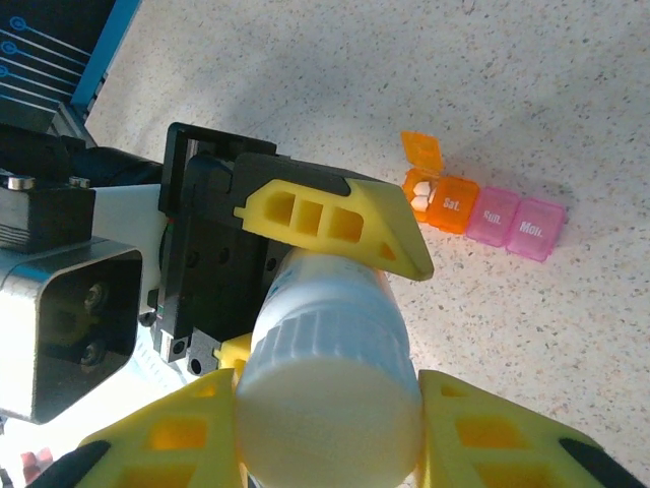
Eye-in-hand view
Depth estimate for the cap at (330, 408), please. (in mm)
76 millimetres

What's the camera depth reading for the table at (569, 337)? (in mm)
271 millimetres

Depth reading at the spot at (490, 139)? (in mm)
303 millimetres

Note to self: check how much farther the spot at (360, 131) is from the camera than the spot at (234, 224). (in mm)
226 millimetres

Distance of the spot at (536, 128) from the lens? (in mm)
286 millimetres

